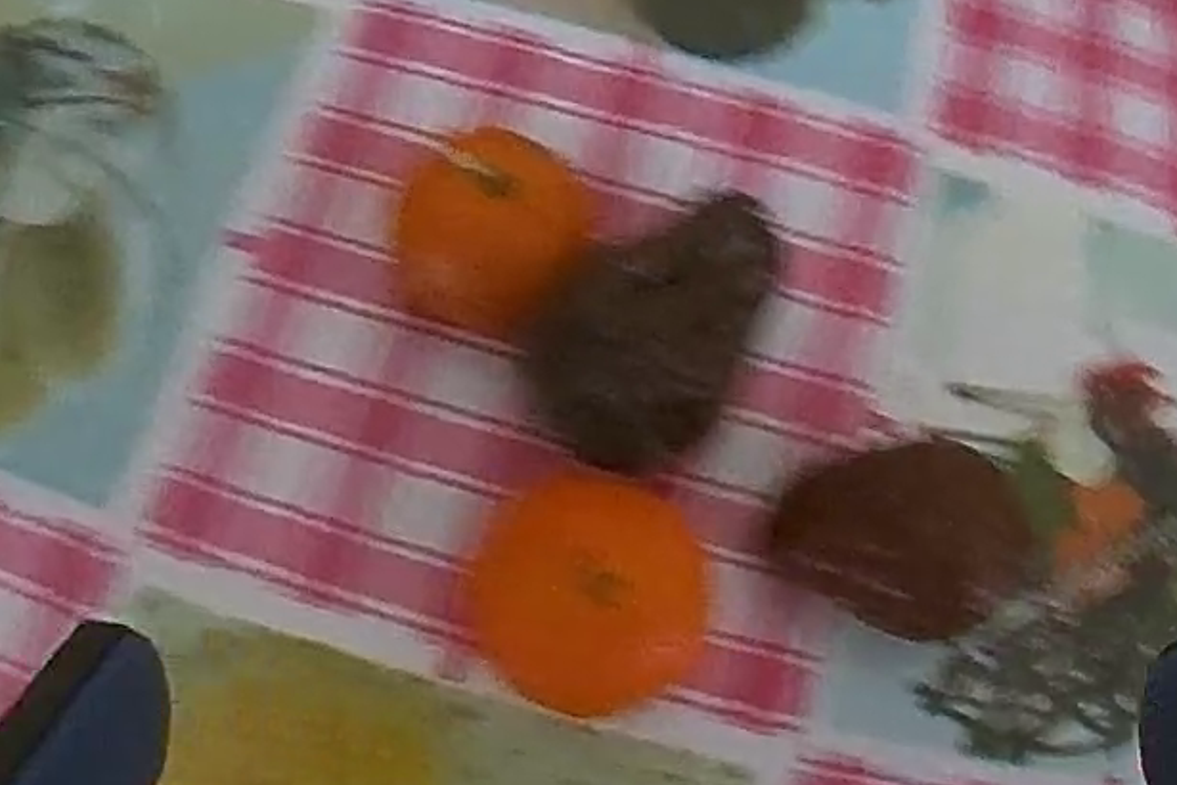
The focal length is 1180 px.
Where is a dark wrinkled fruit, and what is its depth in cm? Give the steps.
Location: (640, 343)
Edge pixels: (574, 268), (733, 374)
Span in pixels = √((733 - 574)² + (374 - 268)²) = 191 px
Physical span ≈ 3.2 cm
Distance = focal length · physical span / span in pixels = 1180 · 3.2 / 191 = 19.8 cm
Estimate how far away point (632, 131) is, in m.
0.238
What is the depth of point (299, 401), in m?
0.209
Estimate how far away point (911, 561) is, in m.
0.186
